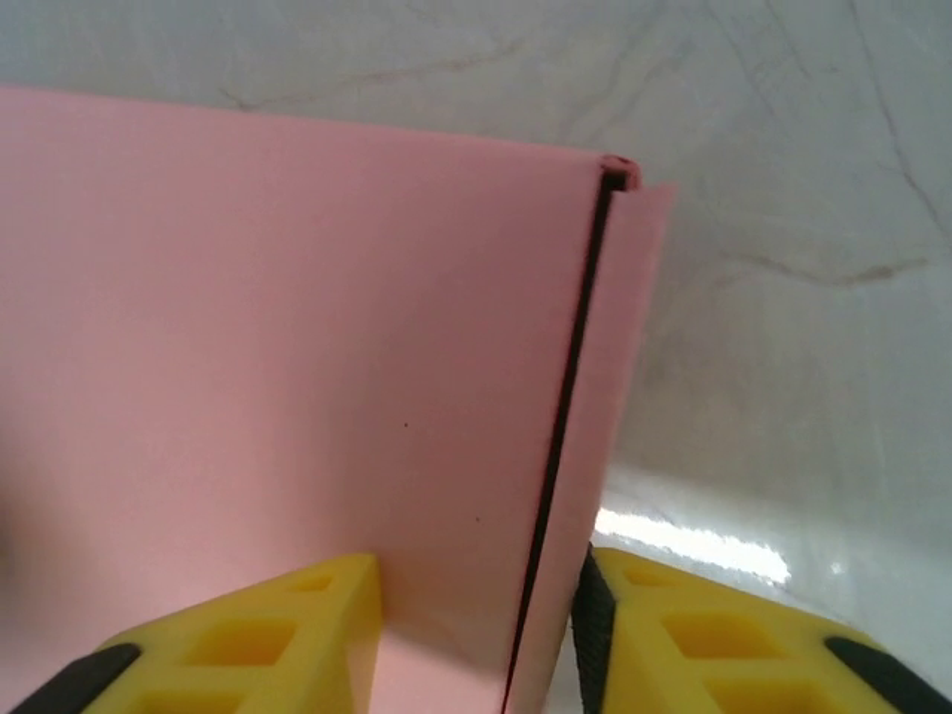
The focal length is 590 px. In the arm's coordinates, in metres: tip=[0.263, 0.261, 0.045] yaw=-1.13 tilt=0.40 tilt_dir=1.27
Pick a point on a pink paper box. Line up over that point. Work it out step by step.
Pink paper box: pixel (299, 342)
Where the gripper would land: (483, 570)
Error right in the image ≈ -0.033 m
Error up in the image ≈ 0.036 m
Image right, in the arm's axes = (cos(yaw), sin(yaw)) = (cos(-1.13), sin(-1.13)) = (0.427, -0.904)
Image up, in the arm's axes = (-sin(yaw), cos(yaw)) = (0.904, 0.427)
Move = error right * image right + error up * image up = -0.033 * (0.427, -0.904) + 0.036 * (0.904, 0.427) = (0.018, 0.045) m
Goal = tip + move = (0.263, 0.261) + (0.018, 0.045) = (0.281, 0.306) m
Distance to move = sqrt(0.018^2 + 0.045^2) = 0.048 m
Lined up to begin with (within 0.02 m)? 0.048 >= 0.02, so no
